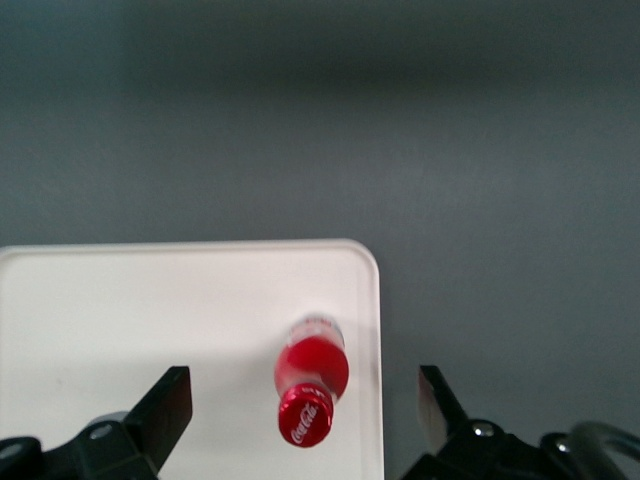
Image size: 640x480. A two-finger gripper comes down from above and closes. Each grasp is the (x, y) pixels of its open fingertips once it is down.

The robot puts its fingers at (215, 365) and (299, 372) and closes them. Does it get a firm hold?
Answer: No

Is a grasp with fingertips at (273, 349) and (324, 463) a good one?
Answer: Yes

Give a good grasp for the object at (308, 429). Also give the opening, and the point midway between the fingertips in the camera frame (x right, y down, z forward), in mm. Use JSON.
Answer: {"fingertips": [[266, 377], [350, 384]], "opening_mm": 54, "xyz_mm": [-10, 90, 247]}

